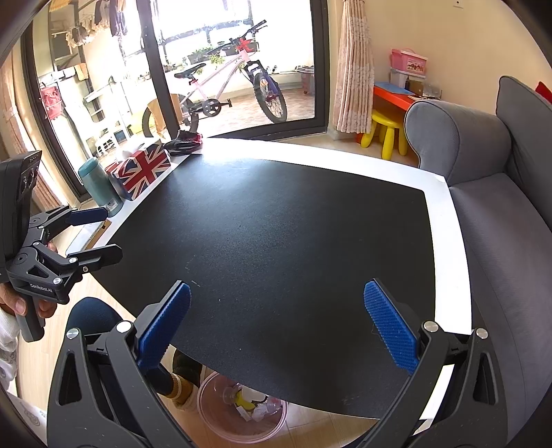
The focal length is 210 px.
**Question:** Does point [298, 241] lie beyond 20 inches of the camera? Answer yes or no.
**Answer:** no

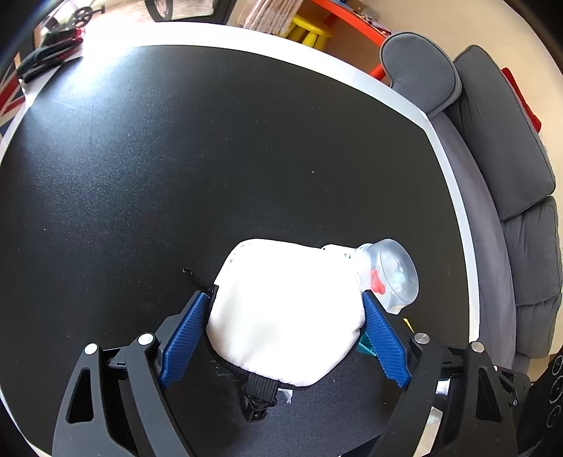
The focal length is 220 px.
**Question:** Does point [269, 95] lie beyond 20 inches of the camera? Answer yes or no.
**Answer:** no

